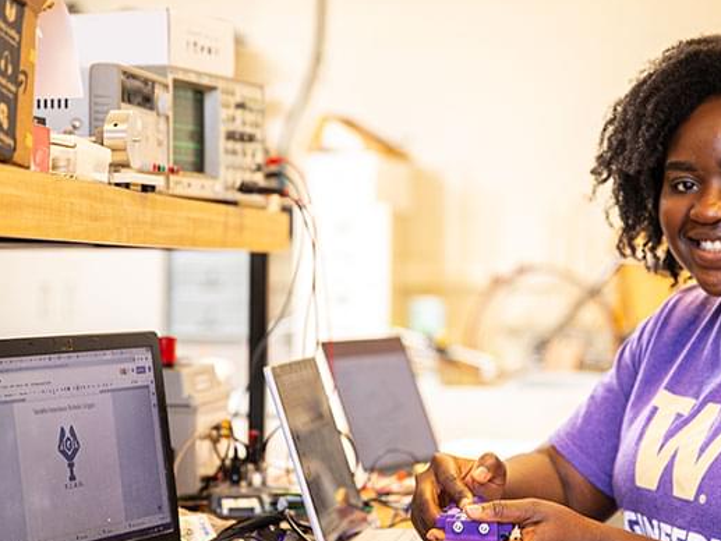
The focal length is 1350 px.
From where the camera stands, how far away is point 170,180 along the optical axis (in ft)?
6.19

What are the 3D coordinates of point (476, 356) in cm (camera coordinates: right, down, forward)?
(43, 32, 502)

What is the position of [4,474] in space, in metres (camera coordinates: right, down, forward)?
(-0.36, 0.21, 1.37)

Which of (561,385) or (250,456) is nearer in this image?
(250,456)

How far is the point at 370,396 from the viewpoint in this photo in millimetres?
2468

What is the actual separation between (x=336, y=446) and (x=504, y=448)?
0.93 m

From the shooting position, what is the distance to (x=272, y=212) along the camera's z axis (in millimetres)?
2308

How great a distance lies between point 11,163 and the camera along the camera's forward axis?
4.15 ft

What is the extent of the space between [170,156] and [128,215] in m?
0.37

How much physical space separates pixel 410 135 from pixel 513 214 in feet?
1.69

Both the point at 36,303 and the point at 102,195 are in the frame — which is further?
the point at 36,303

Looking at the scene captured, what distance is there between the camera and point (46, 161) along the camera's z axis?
1442 mm

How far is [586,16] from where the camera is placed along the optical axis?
5277mm

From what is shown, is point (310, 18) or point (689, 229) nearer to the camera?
point (689, 229)

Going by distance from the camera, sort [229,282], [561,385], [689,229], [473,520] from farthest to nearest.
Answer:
[229,282] → [561,385] → [689,229] → [473,520]

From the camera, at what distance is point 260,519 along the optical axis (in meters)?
1.76

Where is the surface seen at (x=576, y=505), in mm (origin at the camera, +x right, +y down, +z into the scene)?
(315, 342, 1977)

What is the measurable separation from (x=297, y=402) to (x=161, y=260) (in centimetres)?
343

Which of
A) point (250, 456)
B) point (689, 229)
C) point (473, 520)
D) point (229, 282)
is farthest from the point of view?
point (229, 282)

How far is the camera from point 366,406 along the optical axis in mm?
2452

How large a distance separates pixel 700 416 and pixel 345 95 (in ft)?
12.5

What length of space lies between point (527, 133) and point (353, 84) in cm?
72

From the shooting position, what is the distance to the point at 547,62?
5.30m
